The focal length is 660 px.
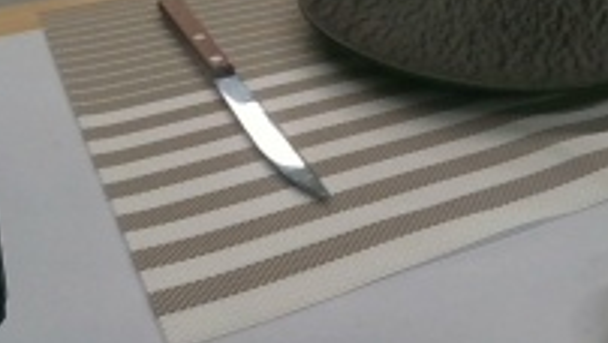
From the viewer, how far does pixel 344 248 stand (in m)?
0.244

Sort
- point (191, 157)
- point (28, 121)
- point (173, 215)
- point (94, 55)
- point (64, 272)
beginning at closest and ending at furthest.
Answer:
point (64, 272) → point (173, 215) → point (191, 157) → point (28, 121) → point (94, 55)

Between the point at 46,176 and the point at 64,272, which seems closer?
the point at 64,272

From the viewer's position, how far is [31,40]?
37.8cm

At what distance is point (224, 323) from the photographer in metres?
0.215

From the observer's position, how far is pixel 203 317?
21.7 cm

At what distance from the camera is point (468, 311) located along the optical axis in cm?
22.2

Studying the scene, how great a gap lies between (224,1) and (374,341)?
0.923ft

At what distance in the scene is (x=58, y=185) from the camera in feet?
0.892

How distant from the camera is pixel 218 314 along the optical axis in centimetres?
21.8

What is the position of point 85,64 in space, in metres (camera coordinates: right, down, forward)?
(-0.121, -0.059, 0.353)

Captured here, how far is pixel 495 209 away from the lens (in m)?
0.264

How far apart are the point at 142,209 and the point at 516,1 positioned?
10.44 inches

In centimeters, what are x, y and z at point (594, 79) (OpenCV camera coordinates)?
(13.2, -4.2, 30.9)

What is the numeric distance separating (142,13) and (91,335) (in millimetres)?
252

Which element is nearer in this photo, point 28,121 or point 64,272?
point 64,272

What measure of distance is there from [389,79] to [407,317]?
0.158 metres

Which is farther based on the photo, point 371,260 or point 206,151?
point 206,151

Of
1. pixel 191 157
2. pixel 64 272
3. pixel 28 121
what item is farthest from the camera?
pixel 28 121

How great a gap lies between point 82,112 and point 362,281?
167mm

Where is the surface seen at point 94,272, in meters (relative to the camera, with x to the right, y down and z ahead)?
(-0.076, 0.037, 0.233)

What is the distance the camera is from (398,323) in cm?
21.8

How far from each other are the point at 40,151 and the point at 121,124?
0.130 feet
